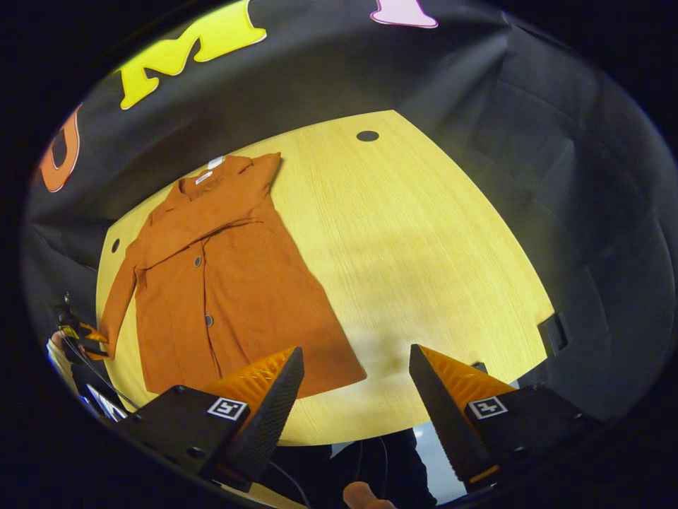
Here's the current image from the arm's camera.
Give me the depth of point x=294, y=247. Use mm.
361 mm
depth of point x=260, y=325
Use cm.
31.0 cm
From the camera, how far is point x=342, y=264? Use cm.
34.5 cm
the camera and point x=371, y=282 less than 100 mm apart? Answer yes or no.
no
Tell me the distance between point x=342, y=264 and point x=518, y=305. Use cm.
29.4 cm
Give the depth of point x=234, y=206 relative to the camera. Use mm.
416 mm
